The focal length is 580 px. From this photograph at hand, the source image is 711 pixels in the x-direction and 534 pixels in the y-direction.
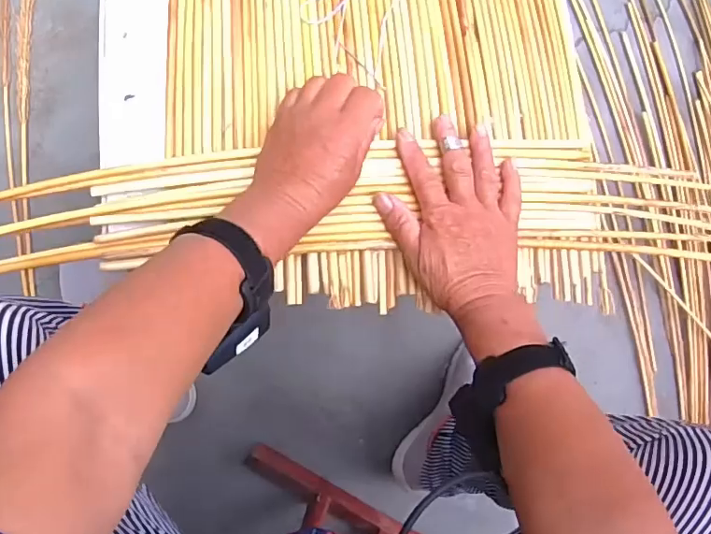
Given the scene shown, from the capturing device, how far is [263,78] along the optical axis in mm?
464

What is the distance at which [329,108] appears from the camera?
16.30 inches

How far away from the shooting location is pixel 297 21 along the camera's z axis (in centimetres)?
46.6

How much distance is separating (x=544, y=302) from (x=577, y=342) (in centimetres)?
7.6

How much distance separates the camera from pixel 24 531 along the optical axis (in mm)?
168

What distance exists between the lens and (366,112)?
41.4 cm

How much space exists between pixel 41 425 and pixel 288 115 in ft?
0.968

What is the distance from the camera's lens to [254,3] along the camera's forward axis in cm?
46.3

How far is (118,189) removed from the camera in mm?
437

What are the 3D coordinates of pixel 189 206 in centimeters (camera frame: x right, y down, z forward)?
(-13.1, -5.2, 45.0)

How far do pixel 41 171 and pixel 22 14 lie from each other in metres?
0.236

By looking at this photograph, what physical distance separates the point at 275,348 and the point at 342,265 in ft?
0.942

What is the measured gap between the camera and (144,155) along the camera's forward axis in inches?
17.88

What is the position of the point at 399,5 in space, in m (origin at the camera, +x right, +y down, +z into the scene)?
(0.045, -0.235, 0.477)

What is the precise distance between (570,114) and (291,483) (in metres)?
0.539

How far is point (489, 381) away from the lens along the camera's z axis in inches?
14.88

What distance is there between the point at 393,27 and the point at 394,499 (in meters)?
0.573

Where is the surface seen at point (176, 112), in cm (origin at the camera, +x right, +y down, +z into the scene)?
(-14.4, -13.5, 45.6)
